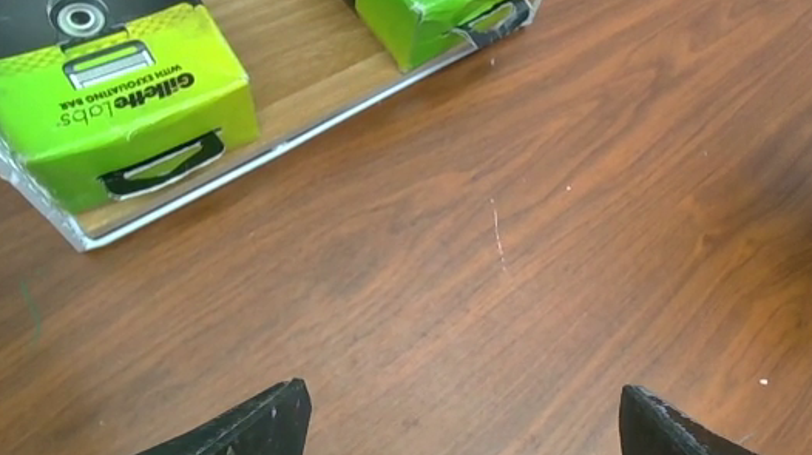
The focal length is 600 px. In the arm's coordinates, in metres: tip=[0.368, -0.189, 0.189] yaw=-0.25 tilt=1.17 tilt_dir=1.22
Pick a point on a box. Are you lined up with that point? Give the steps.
Box: pixel (119, 85)
Going straight down, the gripper lands at: (394, 450)
Gap right in the image ≈ -0.132 m
Gap up in the image ≈ 0.144 m
Image right, in the arm's axes = (cos(yaw), sin(yaw)) = (cos(-0.25), sin(-0.25)) = (0.969, -0.247)
Image up, in the arm's axes = (-sin(yaw), cos(yaw)) = (0.247, 0.969)
Move = gap right * image right + gap up * image up = -0.132 * (0.969, -0.247) + 0.144 * (0.247, 0.969) = (-0.092, 0.172) m
Goal = tip + move = (0.368, -0.189) + (-0.092, 0.172) = (0.276, -0.017) m
Length of the move = sqrt((-0.092)^2 + 0.172^2) = 0.195 m
Lined up (within 0.02 m)? 0.195 >= 0.02, so no
